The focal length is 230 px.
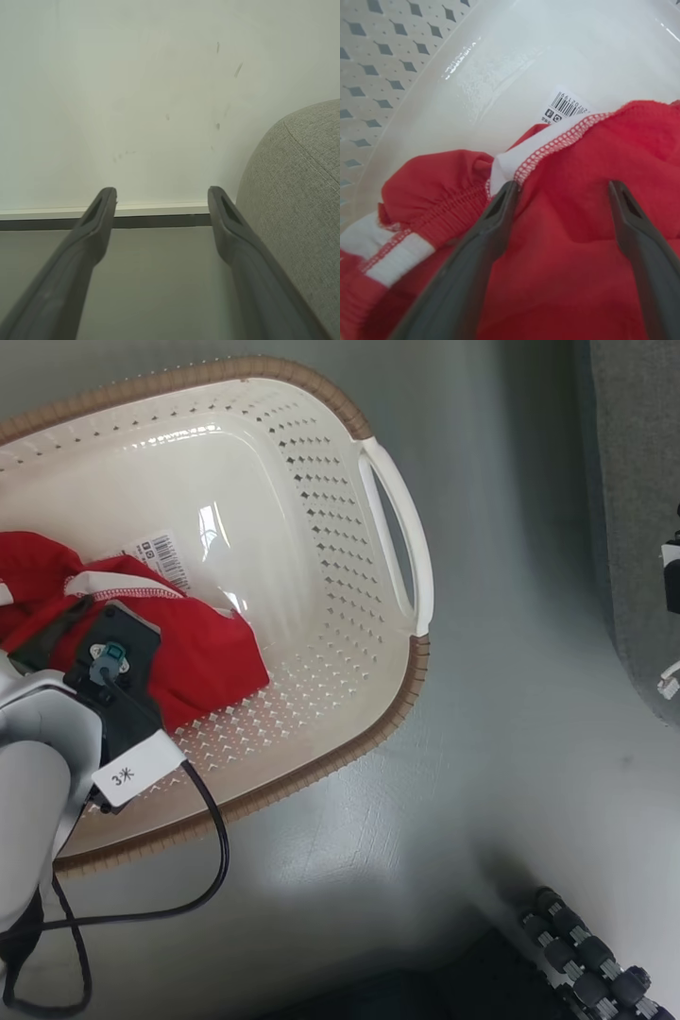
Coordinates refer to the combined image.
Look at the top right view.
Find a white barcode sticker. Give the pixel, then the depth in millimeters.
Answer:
[564, 105], 158 millimeters

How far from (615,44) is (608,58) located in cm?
1.2

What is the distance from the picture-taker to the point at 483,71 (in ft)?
0.53

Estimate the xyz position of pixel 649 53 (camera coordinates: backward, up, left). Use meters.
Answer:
(-0.152, 0.088, -0.102)

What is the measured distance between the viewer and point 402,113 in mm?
148

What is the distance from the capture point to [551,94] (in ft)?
0.52

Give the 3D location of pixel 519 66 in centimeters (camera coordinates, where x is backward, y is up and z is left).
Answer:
(-16.0, 7.1, -0.7)

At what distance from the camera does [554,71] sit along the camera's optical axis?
158 millimetres

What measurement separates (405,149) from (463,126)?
0.04 m

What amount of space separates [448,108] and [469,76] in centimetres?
2.5

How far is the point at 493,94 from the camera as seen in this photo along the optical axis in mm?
162

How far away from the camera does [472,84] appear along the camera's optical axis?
0.527 feet

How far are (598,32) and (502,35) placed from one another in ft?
0.22

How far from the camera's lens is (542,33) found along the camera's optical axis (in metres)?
0.16

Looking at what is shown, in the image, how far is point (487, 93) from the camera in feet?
0.53
